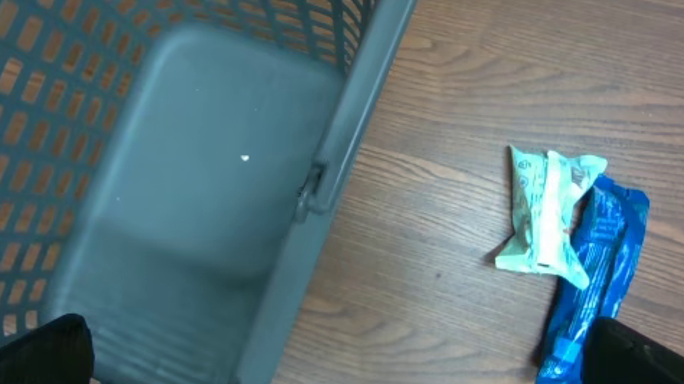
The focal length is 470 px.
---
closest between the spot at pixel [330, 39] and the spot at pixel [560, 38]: the spot at pixel [330, 39]
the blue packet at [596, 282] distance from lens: 41 cm
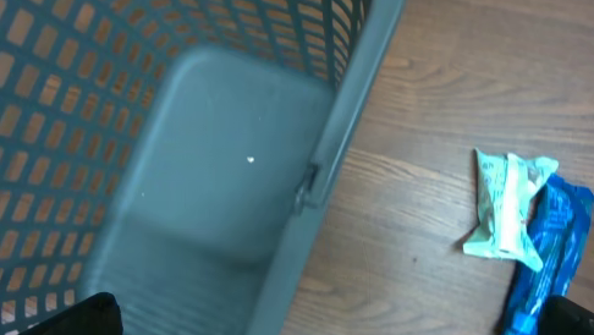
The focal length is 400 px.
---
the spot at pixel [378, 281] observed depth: 45 cm
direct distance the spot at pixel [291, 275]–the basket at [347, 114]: 8 cm
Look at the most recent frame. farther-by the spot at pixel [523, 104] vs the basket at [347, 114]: 24 cm
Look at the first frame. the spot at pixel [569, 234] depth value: 43 cm
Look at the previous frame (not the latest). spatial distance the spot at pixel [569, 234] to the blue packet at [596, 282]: 5 cm
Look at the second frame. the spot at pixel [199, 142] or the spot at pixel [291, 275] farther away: the spot at pixel [199, 142]
